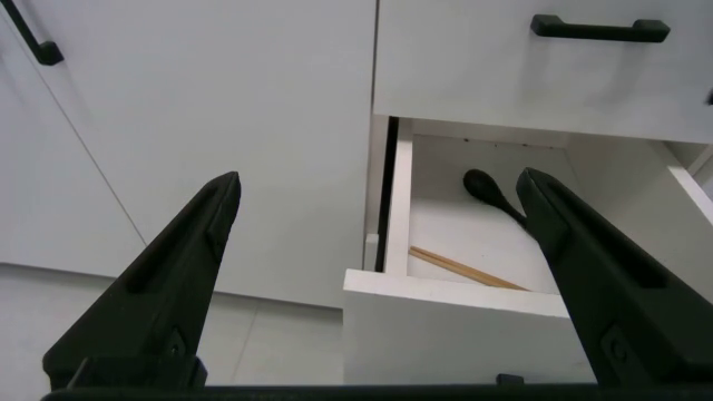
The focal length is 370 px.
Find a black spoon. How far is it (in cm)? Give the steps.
Location: (497, 195)
Opposite edges: (467, 172), (522, 227)
Size in pixels = sqrt((522 - 467)**2 + (227 - 172)**2) = 78 px
Physical size ~ 11.5 cm
Depth = focal length * physical size / size in pixels = 370 * 11.5 / 78 = 54.6 cm
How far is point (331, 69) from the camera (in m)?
0.376
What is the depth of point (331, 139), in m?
0.435
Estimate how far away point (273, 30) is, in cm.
35.5
